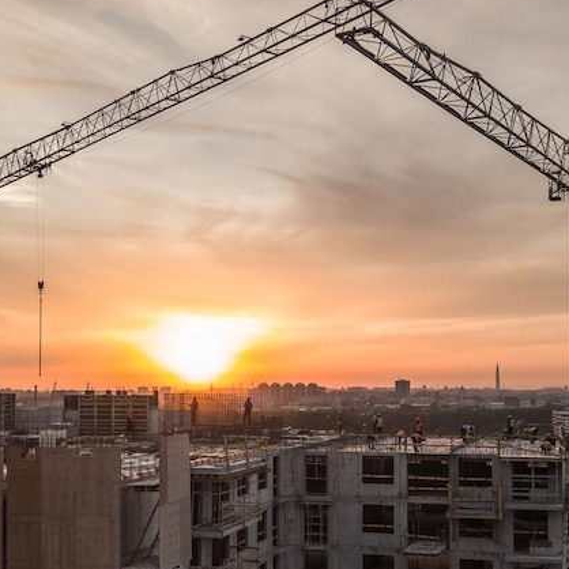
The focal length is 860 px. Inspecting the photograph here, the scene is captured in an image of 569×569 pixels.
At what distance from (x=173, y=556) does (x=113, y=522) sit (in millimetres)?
2749

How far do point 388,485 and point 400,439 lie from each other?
15.5 ft

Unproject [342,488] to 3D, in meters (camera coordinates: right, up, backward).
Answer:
(2.97, -10.46, -43.78)

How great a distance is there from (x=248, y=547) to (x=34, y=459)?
1331 cm

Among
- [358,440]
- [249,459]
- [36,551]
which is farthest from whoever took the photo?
[358,440]

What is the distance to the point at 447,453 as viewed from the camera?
1687 inches

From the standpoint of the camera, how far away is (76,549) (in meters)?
28.4

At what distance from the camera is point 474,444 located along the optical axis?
160 feet

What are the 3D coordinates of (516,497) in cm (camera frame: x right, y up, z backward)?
(1142, -1050, -4172)

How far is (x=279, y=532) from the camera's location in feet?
144

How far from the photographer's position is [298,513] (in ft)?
145

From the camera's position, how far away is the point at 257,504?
39662mm

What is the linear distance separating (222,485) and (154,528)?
6303mm

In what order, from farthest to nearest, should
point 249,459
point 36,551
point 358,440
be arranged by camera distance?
point 358,440 → point 249,459 → point 36,551

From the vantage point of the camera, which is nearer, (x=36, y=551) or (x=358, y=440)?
(x=36, y=551)

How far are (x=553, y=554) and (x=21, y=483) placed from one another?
2540 centimetres

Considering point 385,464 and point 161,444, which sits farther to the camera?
point 385,464

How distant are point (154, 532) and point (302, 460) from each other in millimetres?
15670

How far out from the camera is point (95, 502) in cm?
2858

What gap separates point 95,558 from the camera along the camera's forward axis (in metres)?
28.3

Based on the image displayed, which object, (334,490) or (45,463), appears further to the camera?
(334,490)

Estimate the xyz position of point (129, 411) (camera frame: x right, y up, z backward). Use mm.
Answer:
(-13715, -11358, -76566)

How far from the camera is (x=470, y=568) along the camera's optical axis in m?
42.0
